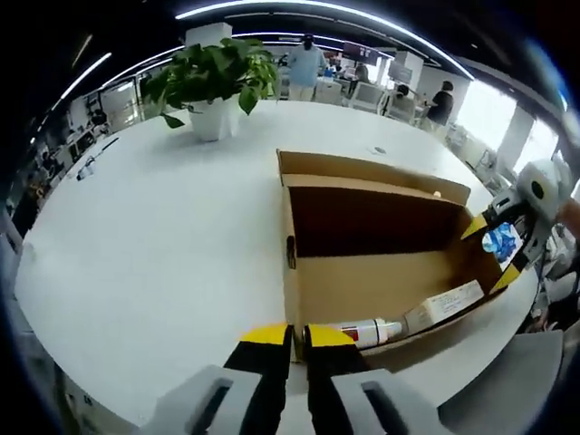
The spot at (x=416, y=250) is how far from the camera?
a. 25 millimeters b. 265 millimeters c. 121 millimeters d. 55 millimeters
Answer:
b.
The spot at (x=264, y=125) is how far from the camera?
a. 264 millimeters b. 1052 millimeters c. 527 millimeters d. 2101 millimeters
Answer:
c.
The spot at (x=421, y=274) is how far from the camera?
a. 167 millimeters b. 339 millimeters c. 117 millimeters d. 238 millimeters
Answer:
d.
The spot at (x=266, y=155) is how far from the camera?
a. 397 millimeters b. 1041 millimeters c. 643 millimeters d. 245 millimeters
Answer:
a.
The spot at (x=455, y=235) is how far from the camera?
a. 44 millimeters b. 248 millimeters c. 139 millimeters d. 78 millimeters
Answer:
b.
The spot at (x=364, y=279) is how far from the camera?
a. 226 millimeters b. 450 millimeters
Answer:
a.
